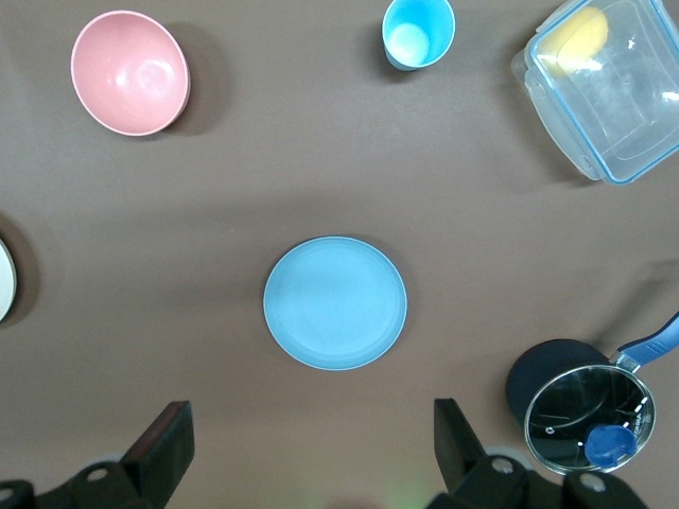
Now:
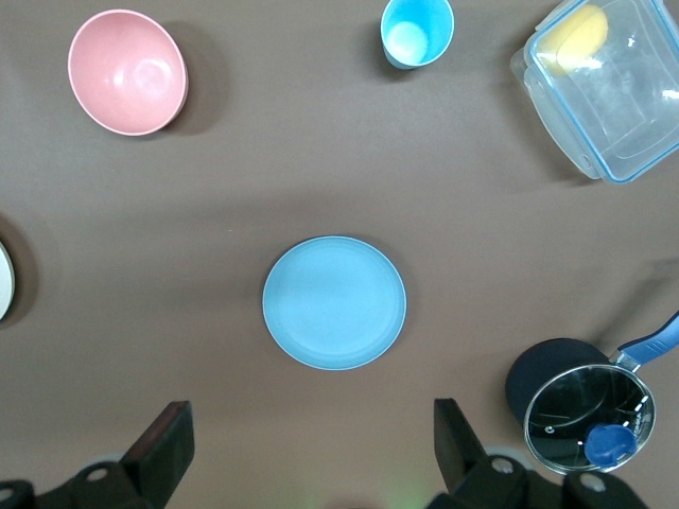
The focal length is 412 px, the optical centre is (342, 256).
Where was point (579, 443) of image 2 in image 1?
[579, 444]
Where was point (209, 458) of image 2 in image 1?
[210, 458]
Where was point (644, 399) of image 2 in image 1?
[644, 400]
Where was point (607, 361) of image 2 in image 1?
[607, 361]
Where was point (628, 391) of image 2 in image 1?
[628, 392]
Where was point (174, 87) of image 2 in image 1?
[176, 88]
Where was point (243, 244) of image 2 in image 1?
[244, 244]
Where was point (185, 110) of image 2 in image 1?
[187, 111]
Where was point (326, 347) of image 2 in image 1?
[327, 347]
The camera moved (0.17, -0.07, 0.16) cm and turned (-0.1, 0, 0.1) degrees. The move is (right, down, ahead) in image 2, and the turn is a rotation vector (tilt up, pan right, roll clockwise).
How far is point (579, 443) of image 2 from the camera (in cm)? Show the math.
Same point in image 1: (579, 444)
Lens distortion: small
Corrected for the turn = (579, 444) rotated by (0.1, 0, -0.1) degrees = (579, 443)
Parallax in x = 579 - 579 = 0 px, too small to triangulate
Depth ~ 56.3 cm
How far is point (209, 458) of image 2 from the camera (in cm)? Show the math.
Same point in image 1: (210, 458)
Lens distortion: small
Corrected for the turn = (210, 458) rotated by (0.1, 0, -0.1) degrees = (210, 457)
Parallax in x = 210 - 209 = 1 px, too small to triangulate
Depth ~ 66.9 cm
